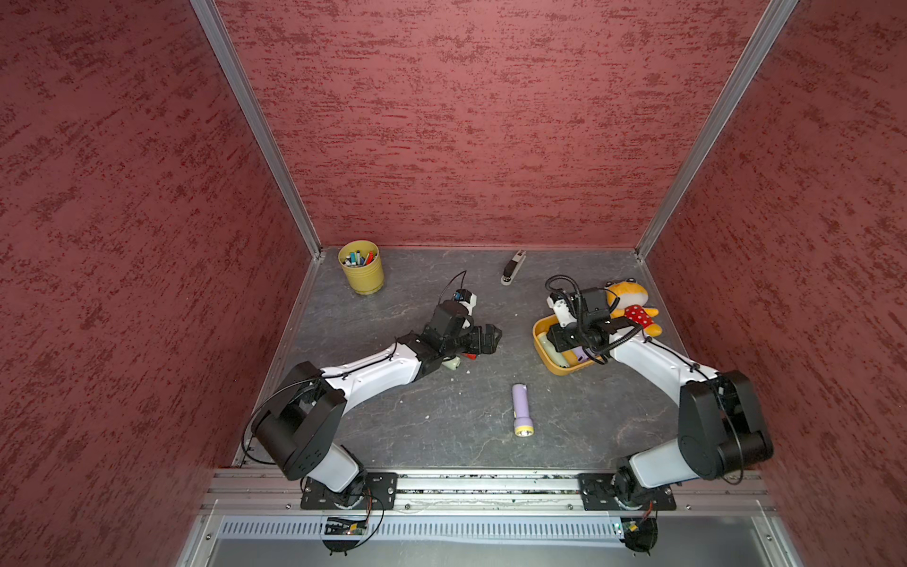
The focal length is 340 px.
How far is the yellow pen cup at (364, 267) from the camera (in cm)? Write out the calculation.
Actual span ~ 17.3 cm
Opposite edges: (353, 241), (376, 293)
Apparent span = sqrt((376 - 353)**2 + (293 - 241)**2) = 57 px
Depth = focal length * actual span / apparent span = 340 * 17.3 / 57 = 103.2 cm
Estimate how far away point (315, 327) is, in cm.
102.9
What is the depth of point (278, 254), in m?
1.030
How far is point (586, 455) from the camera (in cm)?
80.9
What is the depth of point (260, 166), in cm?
94.3
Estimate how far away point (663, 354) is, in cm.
54.6
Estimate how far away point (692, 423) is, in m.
0.459
